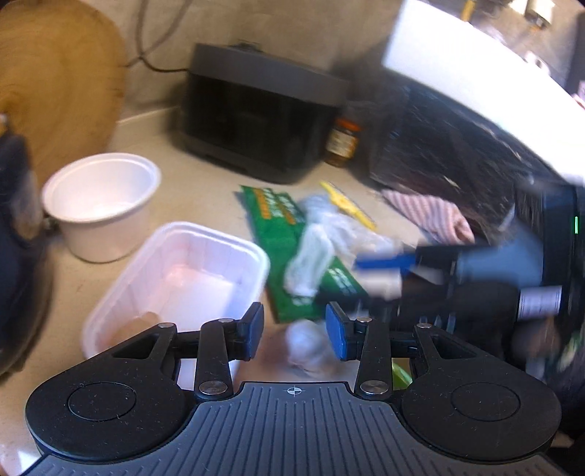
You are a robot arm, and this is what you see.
(1) which is deeper the small jar at (344, 141) or the green wrapper at (289, 245)
Answer in a sentence.
Solution: The small jar is further away.
(2) Compute the depth of the white round cup at (101, 205) in camera coordinates. Tell me briefly.
Solution: 11.9 inches, roughly.
(3) What is the distance between the camera and the rectangular white tray at (183, 278)? Tell me briefly.
Solution: 11.2 inches.
(4) Say how far the crumpled white wad at (305, 342) is from the rectangular white tray at (183, 278). Answer in a sentence.
Solution: That's roughly 5.8 inches.
